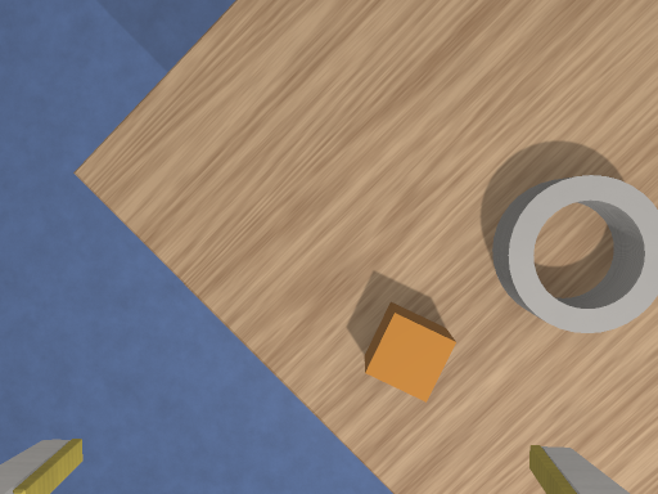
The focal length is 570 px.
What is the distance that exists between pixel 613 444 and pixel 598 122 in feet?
0.832

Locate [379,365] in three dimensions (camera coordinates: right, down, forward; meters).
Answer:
(0.036, 0.085, 0.408)

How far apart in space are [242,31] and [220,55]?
0.026 m

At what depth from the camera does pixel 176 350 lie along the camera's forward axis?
56.68 inches

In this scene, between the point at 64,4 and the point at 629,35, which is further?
the point at 64,4

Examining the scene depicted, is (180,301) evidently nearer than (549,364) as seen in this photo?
No

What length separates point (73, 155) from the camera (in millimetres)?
1419

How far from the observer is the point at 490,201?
444 mm

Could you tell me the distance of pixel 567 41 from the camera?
43.3 centimetres

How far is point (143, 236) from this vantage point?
0.460 metres

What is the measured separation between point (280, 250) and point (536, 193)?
0.647 ft

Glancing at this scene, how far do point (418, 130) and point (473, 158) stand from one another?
1.90 inches

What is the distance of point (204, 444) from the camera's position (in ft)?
4.766

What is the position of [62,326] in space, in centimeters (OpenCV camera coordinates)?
(-68.1, 20.2, 145.1)

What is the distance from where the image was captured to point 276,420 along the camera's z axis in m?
1.439

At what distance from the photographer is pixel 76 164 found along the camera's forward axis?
1.420m
